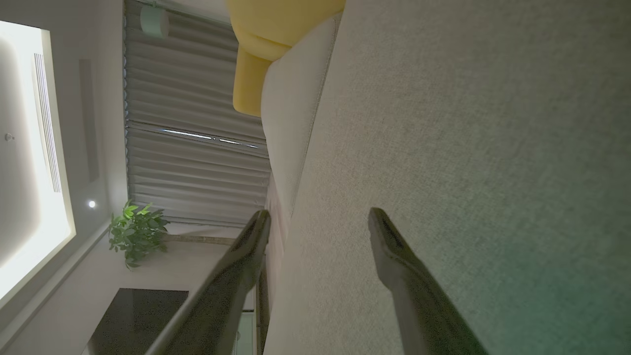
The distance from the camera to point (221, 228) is 408.6cm.
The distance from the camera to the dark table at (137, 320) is 231.5cm.
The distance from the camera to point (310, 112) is 58.5cm.
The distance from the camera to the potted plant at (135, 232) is 288.2cm.
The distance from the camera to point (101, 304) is 243.1cm.
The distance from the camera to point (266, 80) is 214.0cm.
